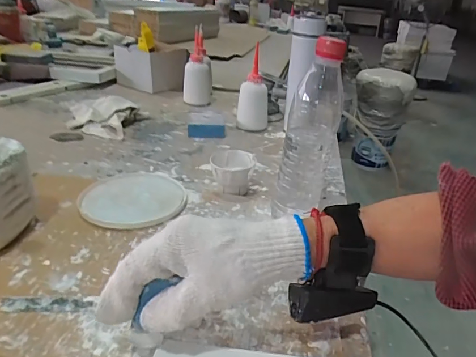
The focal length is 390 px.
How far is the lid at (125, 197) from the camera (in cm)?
49.0
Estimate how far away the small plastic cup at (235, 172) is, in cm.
55.2
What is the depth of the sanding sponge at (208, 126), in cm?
76.8
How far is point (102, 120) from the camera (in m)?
0.719
